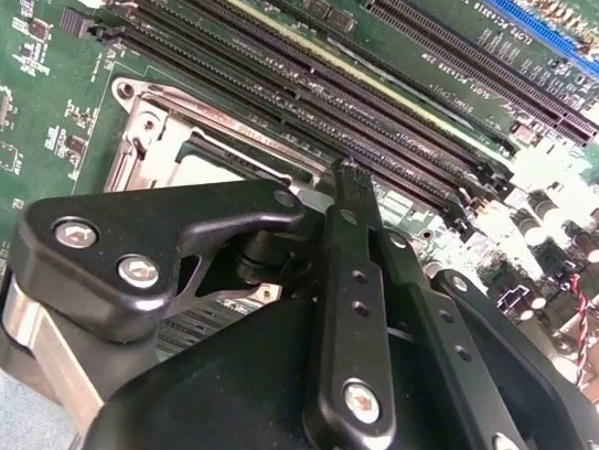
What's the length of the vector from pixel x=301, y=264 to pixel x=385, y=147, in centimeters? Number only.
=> 6.2
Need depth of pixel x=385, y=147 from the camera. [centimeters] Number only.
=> 15.5
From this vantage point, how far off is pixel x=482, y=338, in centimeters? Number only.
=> 10.6
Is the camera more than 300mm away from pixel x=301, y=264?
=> No
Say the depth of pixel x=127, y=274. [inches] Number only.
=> 2.9
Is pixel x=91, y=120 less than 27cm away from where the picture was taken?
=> Yes
